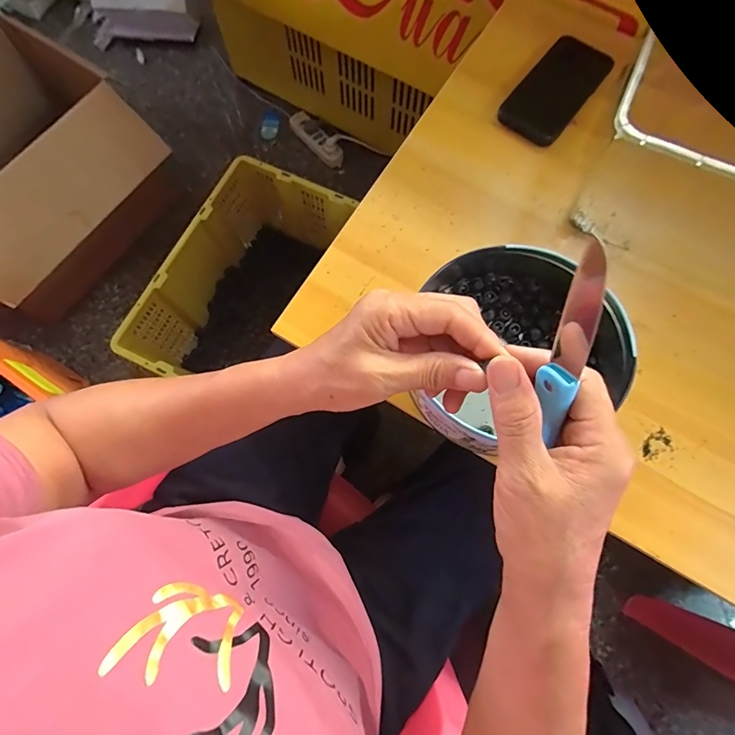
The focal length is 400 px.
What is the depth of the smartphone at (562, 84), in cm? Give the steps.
Edge pixels: (589, 45), (517, 134)
True size parallel to the image plane ≈ 14.5 cm
Size in pixels = sqrt((589 - 517)^2 + (134 - 45)^2) = 114 px
Distance from the camera = focal length * true size / size in pixels = 400 * 14.5 / 114 = 50.9 cm
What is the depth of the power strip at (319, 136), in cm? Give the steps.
Edge pixels: (291, 115), (342, 165)
True size parallel to the image plane ≈ 19.9 cm
Size in pixels = sqrt((342 - 291)^2 + (165 - 115)^2) = 71 px
Distance from the camera = focal length * true size / size in pixels = 400 * 19.9 / 71 = 112.1 cm
